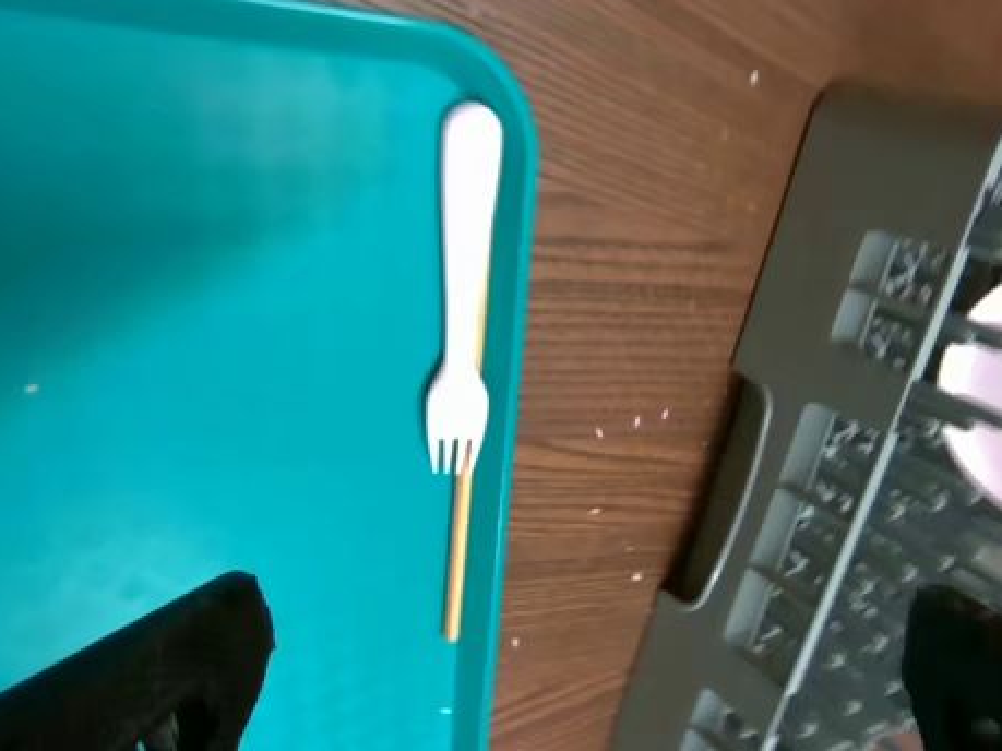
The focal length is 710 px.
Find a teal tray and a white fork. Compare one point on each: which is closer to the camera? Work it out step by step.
Teal tray: at (162, 132), depth ~ 21.6 cm
White fork: at (472, 136), depth ~ 26.4 cm
Depths: 21.6 < 26.4
Answer: teal tray
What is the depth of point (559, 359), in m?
0.343
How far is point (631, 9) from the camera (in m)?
0.299
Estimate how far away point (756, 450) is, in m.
0.402
